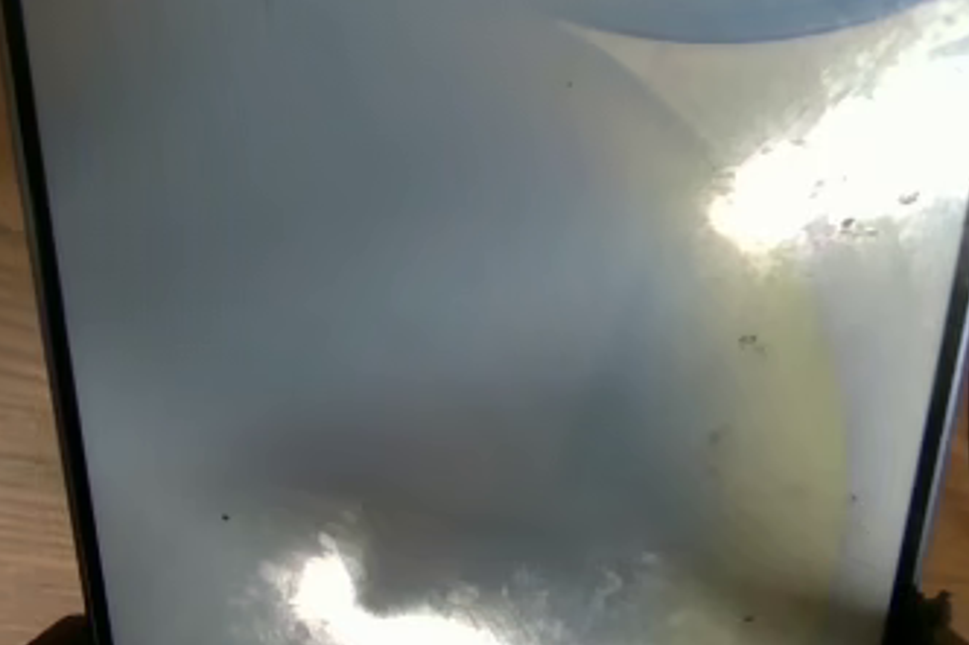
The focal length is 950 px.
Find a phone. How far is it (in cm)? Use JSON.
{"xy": [518, 97], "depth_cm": 7.0}
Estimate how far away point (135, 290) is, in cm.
7.7
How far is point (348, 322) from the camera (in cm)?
7.7
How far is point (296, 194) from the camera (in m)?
0.074
